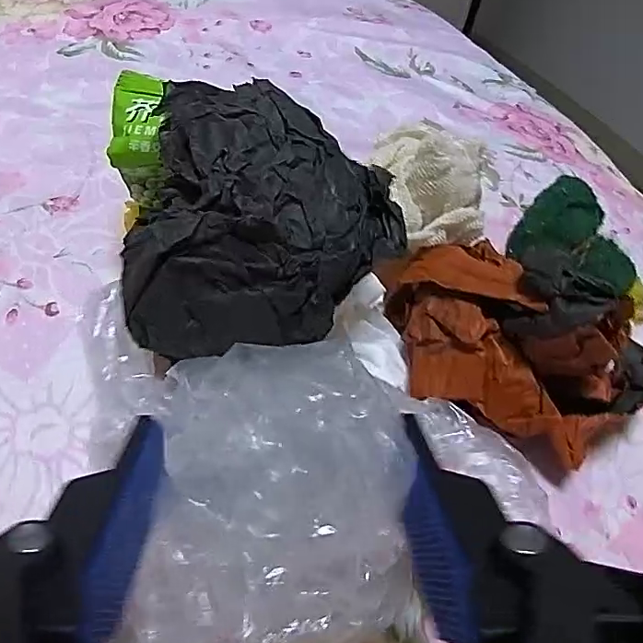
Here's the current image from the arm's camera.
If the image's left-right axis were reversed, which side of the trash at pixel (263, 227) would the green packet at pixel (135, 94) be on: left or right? Right.
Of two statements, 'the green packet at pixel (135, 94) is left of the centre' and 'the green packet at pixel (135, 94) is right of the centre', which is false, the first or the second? The second.
